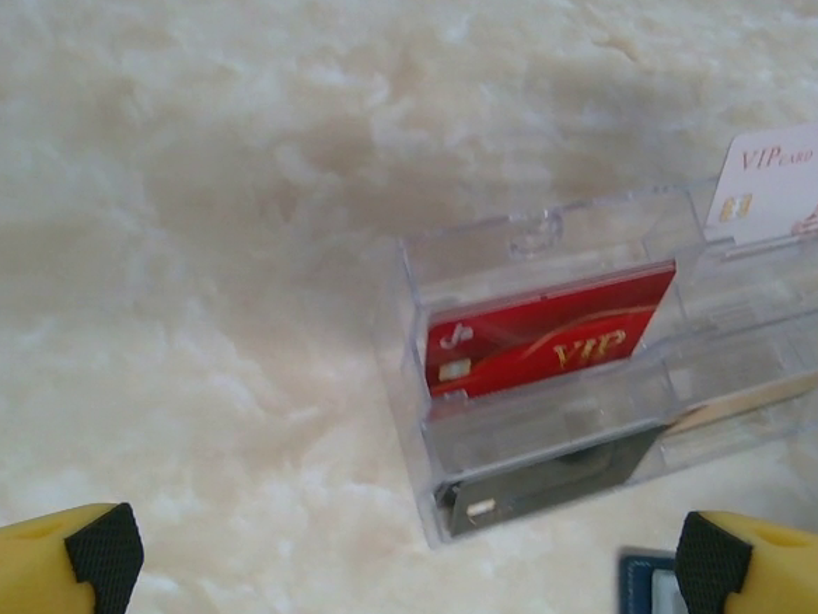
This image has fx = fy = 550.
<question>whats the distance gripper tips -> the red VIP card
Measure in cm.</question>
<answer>I'd put it at 11.5 centimeters.</answer>
